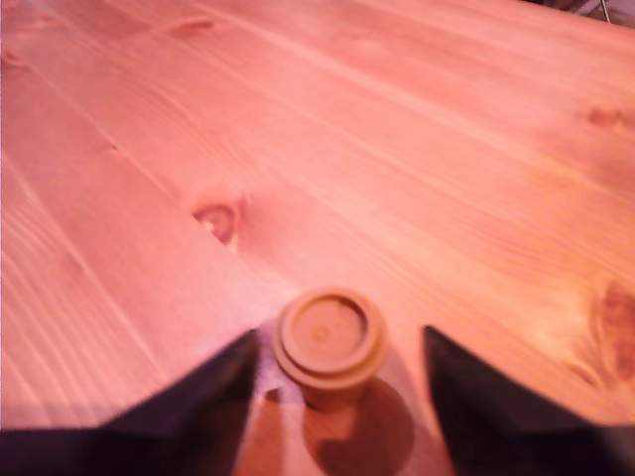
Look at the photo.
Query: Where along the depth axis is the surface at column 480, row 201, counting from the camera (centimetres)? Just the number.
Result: 19.6
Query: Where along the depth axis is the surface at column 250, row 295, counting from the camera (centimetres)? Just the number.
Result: 16.6
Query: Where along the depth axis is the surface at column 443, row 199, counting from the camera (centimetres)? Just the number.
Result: 19.8
